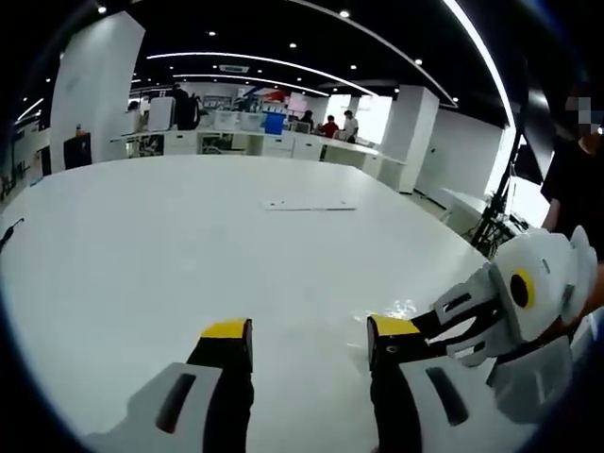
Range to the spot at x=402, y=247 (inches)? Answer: Somewhere near 18.8 inches.
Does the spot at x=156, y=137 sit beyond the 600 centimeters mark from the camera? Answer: no
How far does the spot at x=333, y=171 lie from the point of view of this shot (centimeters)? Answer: Somewhere near 103.5 centimeters.
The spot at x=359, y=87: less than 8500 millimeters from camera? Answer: yes
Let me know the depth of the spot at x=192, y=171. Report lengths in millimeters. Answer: Close to 631 millimeters.
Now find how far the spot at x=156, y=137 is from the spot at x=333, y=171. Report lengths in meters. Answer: Best guess: 3.931 meters.
